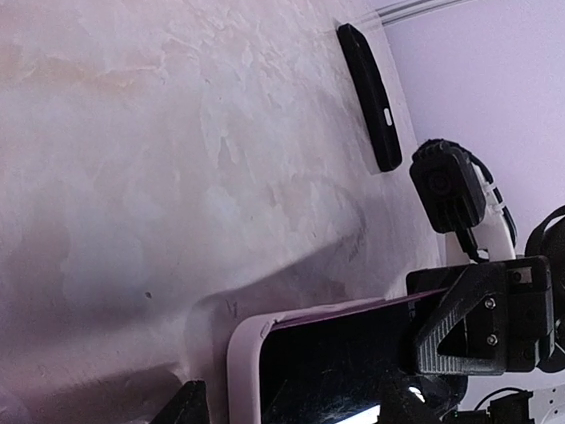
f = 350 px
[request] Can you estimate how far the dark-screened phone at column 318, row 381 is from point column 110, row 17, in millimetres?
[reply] 140 mm
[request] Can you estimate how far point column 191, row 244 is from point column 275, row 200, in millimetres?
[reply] 56 mm
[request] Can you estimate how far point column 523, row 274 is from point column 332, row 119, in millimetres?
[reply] 162 mm
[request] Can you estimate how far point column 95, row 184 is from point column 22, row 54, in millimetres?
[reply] 41 mm
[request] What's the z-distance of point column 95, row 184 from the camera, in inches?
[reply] 3.3 in
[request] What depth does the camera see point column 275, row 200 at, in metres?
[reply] 0.157 m
